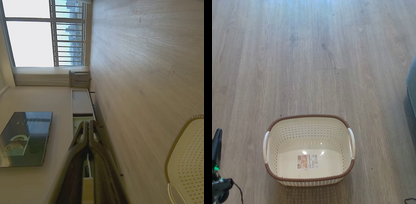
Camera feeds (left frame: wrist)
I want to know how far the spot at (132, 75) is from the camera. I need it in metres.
1.2 meters
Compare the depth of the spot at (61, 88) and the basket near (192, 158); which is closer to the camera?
The basket near (192, 158)
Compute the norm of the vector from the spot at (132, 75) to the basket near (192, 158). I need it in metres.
0.8 meters
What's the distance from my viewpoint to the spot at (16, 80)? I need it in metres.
3.9 meters
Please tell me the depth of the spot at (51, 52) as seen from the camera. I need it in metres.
4.1 meters
